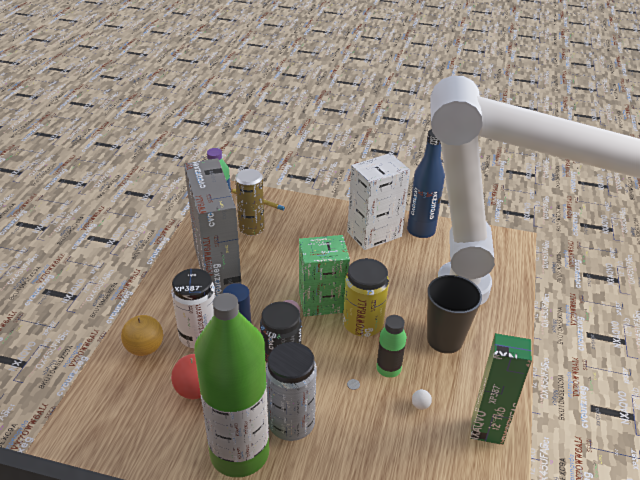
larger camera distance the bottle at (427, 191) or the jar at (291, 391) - the bottle
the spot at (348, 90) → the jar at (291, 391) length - 2.64 m
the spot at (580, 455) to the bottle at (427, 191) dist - 0.98 m
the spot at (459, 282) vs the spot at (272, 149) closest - the spot at (459, 282)
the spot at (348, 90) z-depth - 3.40 m
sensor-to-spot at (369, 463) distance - 0.99 m
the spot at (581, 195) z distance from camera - 2.75 m
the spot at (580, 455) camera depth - 1.83 m
